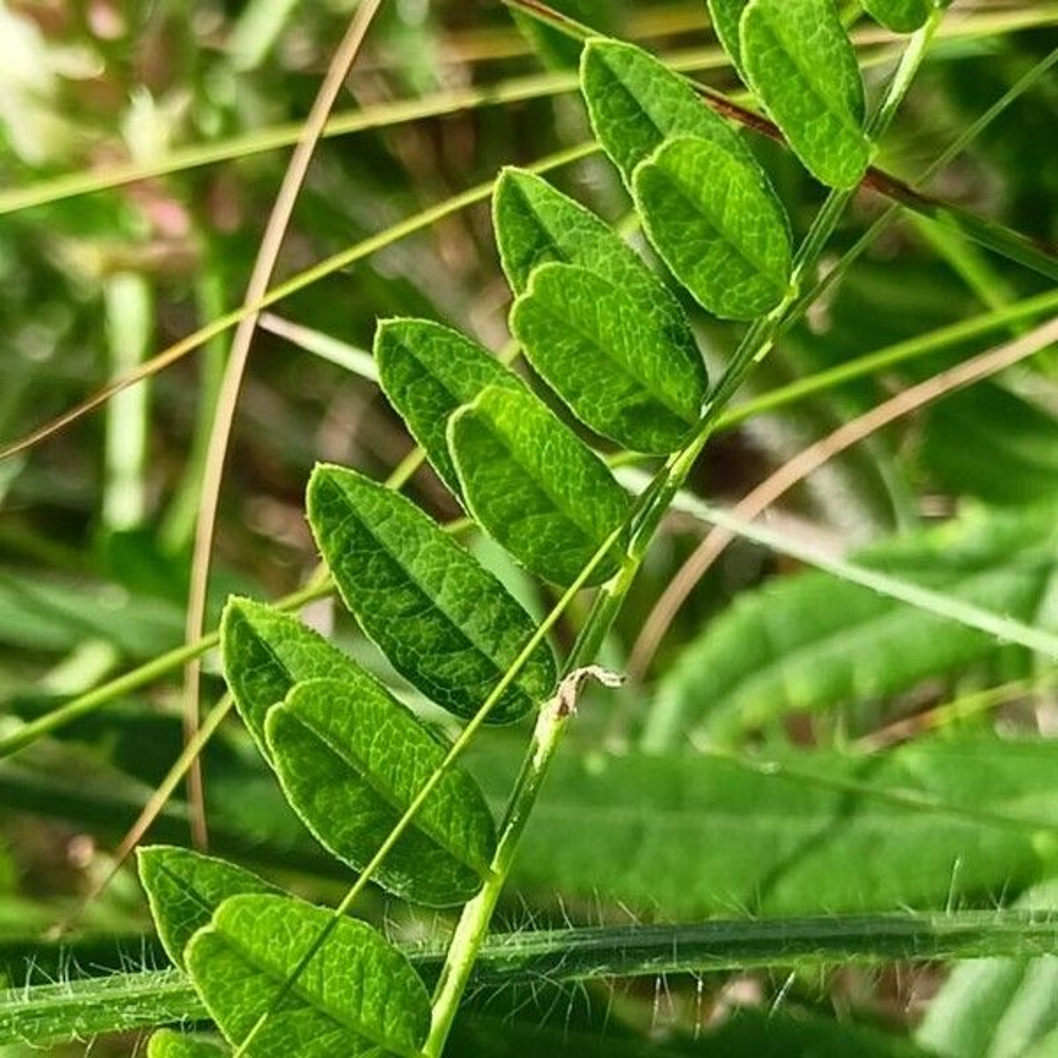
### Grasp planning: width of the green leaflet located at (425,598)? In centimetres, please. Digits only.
0.6

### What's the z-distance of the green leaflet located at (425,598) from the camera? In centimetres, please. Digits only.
13.7

